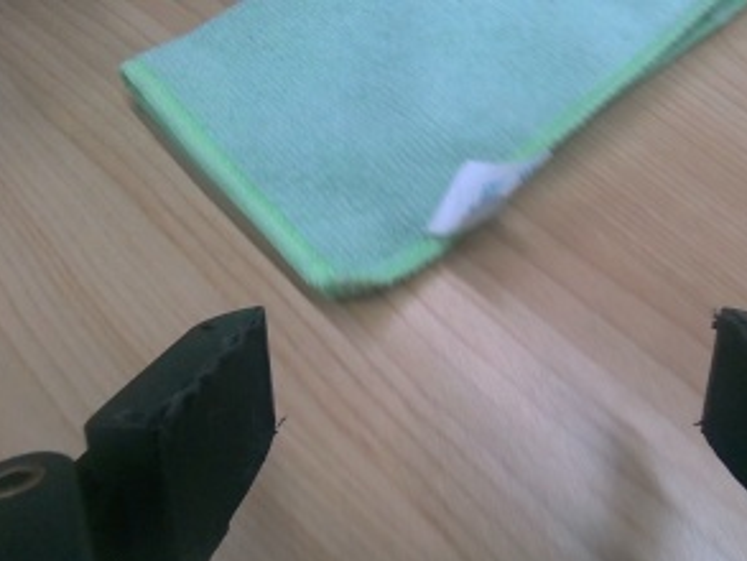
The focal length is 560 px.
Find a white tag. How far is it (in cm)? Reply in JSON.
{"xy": [480, 195], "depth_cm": 14.6}
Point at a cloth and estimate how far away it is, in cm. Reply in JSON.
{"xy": [398, 116], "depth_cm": 16.8}
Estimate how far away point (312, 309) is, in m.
0.146
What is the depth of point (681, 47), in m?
0.181
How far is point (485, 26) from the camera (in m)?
0.184
